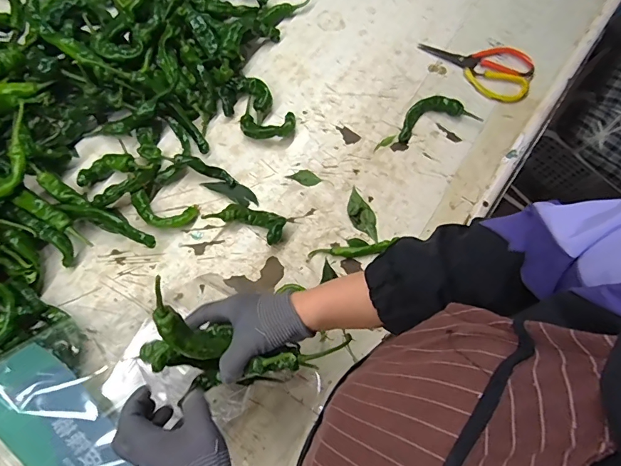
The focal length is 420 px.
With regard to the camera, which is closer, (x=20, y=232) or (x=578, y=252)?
(x=578, y=252)

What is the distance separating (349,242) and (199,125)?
0.886 feet

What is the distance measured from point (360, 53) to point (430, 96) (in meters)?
0.13

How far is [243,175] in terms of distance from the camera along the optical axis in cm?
59.1

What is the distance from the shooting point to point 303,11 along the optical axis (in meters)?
0.68

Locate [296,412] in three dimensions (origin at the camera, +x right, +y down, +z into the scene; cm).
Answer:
(-1.7, 21.7, 51.4)

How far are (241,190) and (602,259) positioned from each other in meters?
0.43

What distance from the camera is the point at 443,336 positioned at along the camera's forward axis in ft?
0.87

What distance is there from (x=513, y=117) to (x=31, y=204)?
0.67m

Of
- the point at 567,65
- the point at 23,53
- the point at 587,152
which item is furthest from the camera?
the point at 587,152

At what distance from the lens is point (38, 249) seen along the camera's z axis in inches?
21.05

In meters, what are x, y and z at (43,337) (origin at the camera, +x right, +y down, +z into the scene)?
(-0.319, 0.125, 0.502)

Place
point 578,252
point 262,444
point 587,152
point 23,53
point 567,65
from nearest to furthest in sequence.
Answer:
1. point 578,252
2. point 262,444
3. point 23,53
4. point 567,65
5. point 587,152

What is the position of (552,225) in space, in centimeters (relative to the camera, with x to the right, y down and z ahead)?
(17.3, -0.5, 30.5)

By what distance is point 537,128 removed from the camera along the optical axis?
2.055ft

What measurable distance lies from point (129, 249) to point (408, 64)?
496 mm

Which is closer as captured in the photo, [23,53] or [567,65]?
[23,53]

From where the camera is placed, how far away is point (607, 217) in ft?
0.95

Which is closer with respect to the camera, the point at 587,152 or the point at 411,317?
the point at 411,317

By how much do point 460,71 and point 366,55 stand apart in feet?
0.48

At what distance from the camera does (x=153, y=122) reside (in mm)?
603

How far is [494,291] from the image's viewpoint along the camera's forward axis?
34.3 cm

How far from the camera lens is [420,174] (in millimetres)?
607
